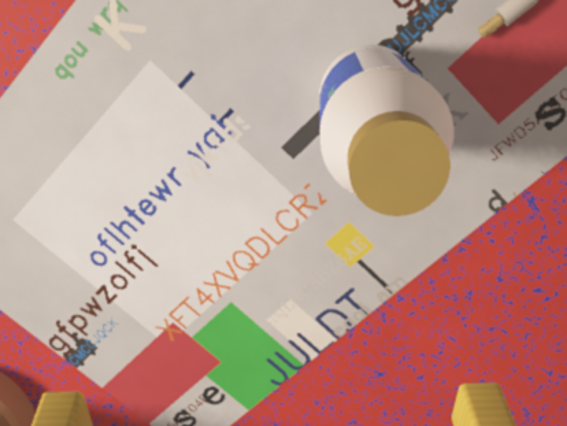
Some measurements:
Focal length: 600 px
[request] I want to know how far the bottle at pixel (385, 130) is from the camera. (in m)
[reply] I'd estimate 0.177 m.
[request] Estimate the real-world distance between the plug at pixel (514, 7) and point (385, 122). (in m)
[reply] That's roughly 0.129 m.
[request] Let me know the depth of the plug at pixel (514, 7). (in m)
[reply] Approximately 0.265 m.
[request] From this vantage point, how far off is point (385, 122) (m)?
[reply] About 0.177 m.
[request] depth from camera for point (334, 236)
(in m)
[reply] Approximately 0.319 m.
